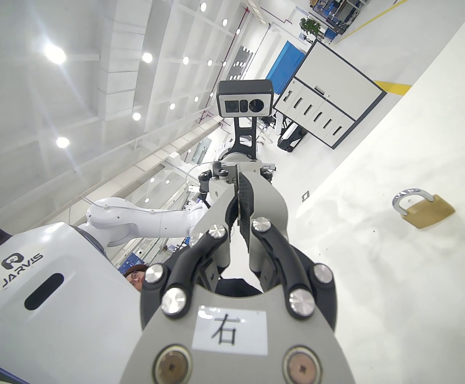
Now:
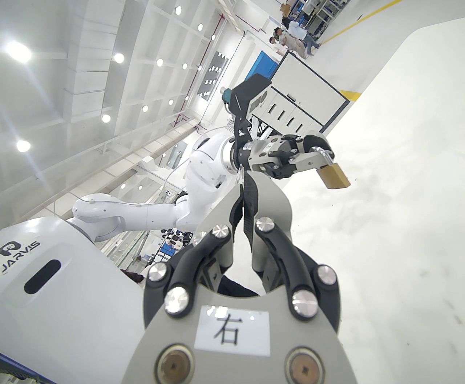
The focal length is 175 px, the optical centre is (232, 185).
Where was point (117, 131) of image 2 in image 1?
[147, 128]
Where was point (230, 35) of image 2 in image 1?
[255, 29]
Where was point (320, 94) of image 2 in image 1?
[355, 86]
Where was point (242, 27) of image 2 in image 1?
[267, 19]
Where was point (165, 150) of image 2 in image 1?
[190, 146]
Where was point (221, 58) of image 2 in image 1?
[245, 53]
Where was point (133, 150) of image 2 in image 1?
[161, 146]
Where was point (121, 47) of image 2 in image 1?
[149, 47]
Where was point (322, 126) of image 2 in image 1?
[353, 121]
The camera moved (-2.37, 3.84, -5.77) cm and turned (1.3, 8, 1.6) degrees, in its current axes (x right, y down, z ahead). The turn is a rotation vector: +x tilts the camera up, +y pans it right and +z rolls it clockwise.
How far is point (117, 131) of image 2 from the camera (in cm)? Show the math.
In image 1: (147, 128)
Lens distortion: small
Without the rotation = (147, 128) rotated by (-1.3, -8, -1.6) degrees = (113, 131)
Parallax in x = 113 - 117 = -4 px, too small to triangulate
Estimated depth ≈ 393.1 cm
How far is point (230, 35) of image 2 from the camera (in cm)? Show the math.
In image 1: (255, 29)
Lens distortion: too large to triangulate
Estimated depth ≈ 500.3 cm
